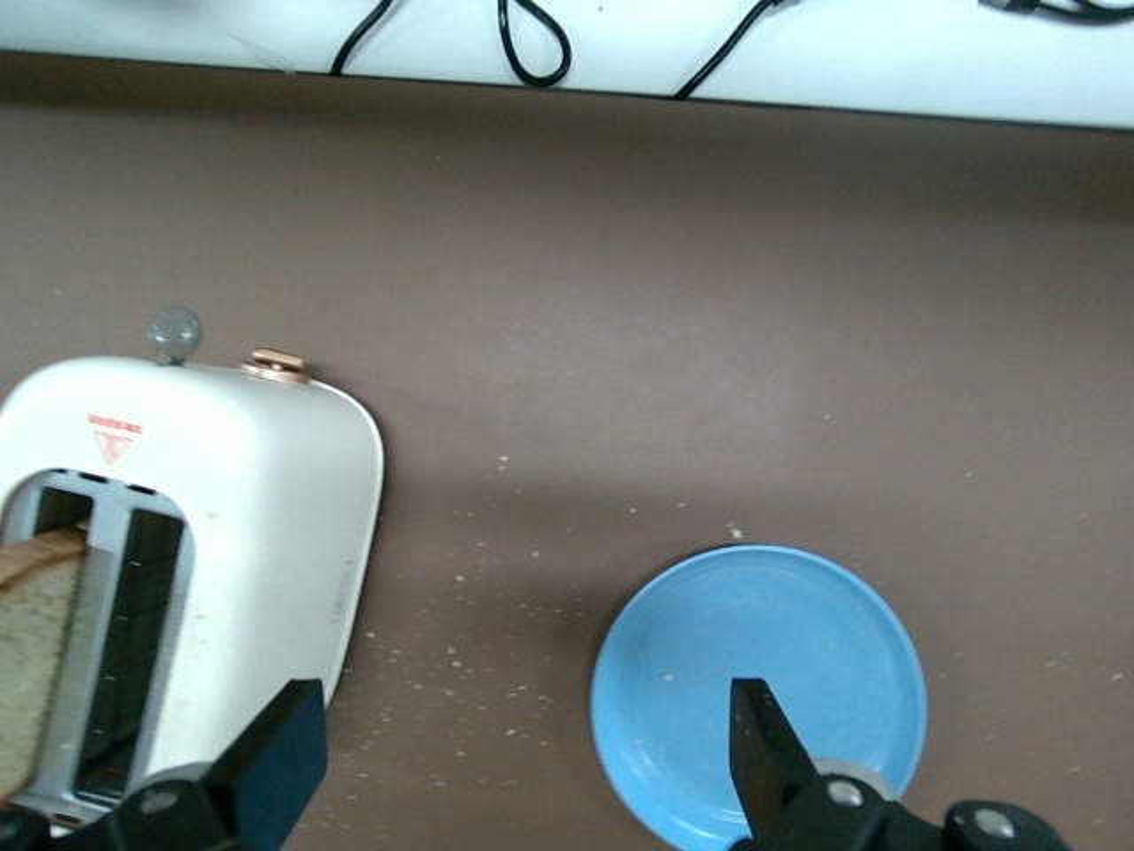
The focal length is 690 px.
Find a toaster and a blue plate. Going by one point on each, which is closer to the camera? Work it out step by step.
Toaster: pixel (222, 488), depth ~ 28.8 cm
Blue plate: pixel (773, 612), depth ~ 42.9 cm
Comparison: 28.8 < 42.9
Answer: toaster
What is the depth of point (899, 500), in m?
0.432
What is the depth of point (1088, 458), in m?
0.426
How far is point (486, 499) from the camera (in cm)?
44.5
